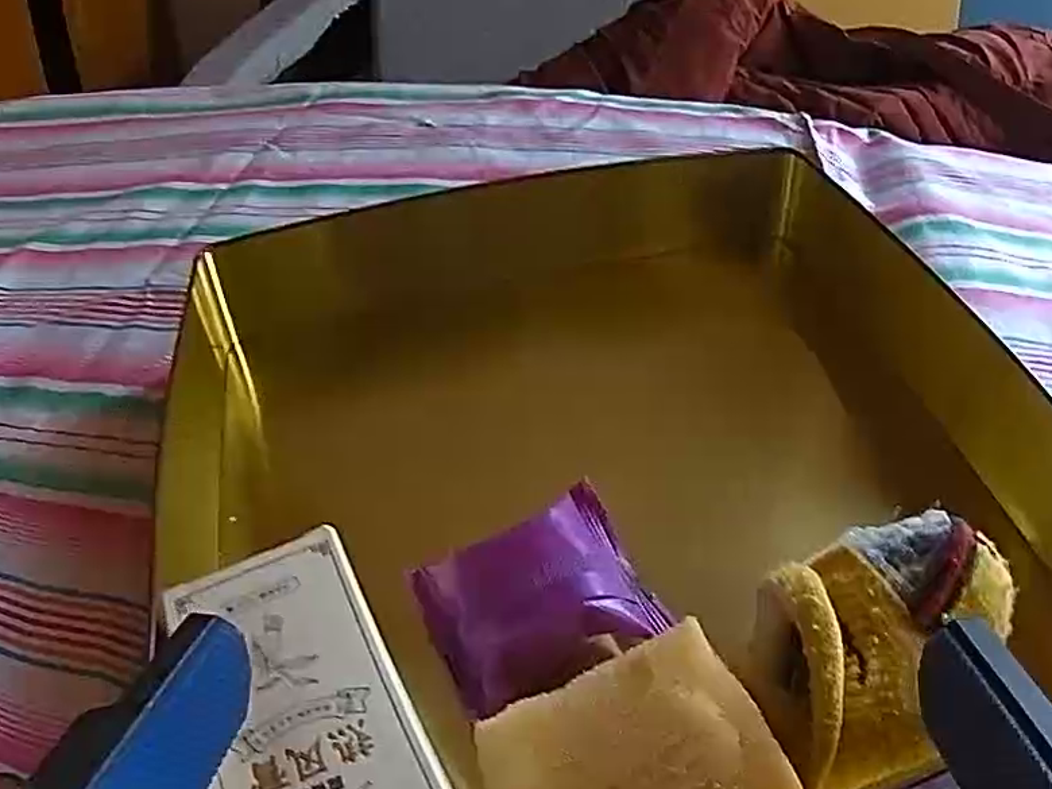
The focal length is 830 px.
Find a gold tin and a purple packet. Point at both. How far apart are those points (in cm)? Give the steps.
Gold tin: pixel (1009, 376), depth ≈ 25.8 cm
Purple packet: pixel (534, 610), depth ≈ 21.0 cm
Difference in the image plane ≈ 17.1 cm
Depth difference = 25.8 - 21.0 = 4.8 cm
Distance = sqrt(difference in the image plane^2 + depth difference^2) = sqrt(17.1^2 + 4.8^2) = 17.8 cm
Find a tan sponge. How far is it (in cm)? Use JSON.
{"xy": [629, 758], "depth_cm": 17.3}
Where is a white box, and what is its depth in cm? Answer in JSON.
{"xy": [332, 731], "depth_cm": 16.3}
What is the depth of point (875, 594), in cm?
19.0
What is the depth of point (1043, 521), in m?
0.250
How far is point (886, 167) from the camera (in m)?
0.483
